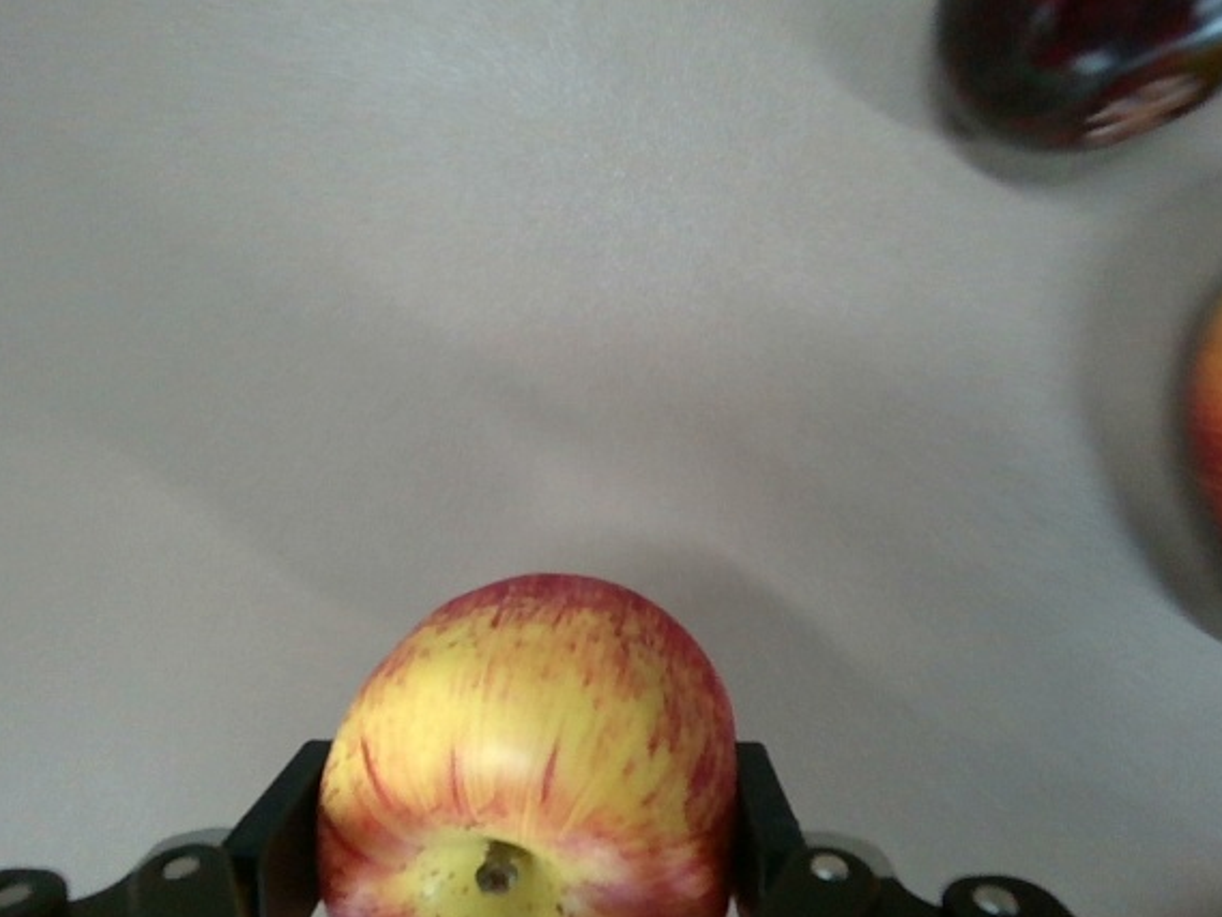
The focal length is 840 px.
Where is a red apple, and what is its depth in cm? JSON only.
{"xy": [527, 789], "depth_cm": 11.8}
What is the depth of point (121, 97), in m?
0.23
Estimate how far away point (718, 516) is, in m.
0.23
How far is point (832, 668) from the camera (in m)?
0.24
